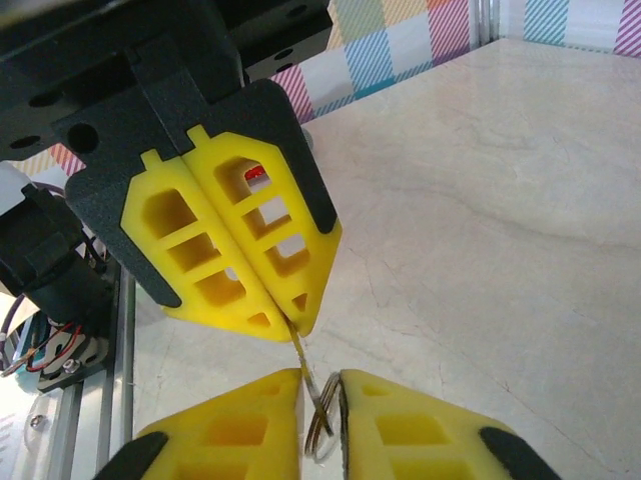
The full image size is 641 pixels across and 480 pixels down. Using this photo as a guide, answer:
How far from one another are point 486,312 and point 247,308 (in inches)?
9.49

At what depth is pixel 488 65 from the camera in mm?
634

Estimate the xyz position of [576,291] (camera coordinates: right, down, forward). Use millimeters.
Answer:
(190, 37, 285)

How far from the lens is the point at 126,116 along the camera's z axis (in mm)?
80

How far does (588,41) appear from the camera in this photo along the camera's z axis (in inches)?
23.44

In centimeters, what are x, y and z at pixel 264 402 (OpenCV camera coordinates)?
(-1.0, 3.0, 7.4)

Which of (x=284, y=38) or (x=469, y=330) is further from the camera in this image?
(x=469, y=330)

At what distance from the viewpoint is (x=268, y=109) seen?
83 millimetres

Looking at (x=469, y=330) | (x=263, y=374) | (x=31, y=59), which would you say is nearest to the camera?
(x=31, y=59)

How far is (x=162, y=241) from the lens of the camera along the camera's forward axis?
0.297 feet

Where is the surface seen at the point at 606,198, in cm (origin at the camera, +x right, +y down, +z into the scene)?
(25.8, -3.8, 34.5)

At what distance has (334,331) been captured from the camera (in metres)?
0.321

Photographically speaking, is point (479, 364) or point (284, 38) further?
point (479, 364)

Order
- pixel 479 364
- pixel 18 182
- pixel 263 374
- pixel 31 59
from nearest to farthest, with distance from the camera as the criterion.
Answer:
pixel 31 59 < pixel 479 364 < pixel 263 374 < pixel 18 182

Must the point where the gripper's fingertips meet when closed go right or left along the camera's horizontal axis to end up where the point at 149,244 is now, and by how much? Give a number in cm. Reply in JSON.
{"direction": "left", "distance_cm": 4.0}

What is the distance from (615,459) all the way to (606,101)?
42.1 centimetres

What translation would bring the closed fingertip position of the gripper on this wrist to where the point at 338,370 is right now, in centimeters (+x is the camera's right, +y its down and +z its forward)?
(1.5, 6.1, 19.9)

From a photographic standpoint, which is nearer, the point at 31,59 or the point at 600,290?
the point at 31,59

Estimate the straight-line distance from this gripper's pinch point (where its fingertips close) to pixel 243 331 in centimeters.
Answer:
2.8

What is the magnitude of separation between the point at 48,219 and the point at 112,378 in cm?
15.4

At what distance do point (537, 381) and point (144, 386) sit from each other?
0.985ft

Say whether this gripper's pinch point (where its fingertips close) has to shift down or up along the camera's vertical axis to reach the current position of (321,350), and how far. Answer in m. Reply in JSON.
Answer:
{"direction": "down", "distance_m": 0.051}

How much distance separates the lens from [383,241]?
38.5cm

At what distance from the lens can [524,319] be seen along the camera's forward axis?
11.02 inches

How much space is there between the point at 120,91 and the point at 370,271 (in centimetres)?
29.9

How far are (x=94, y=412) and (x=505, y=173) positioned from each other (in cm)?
44.8

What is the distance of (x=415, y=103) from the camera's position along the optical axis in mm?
603
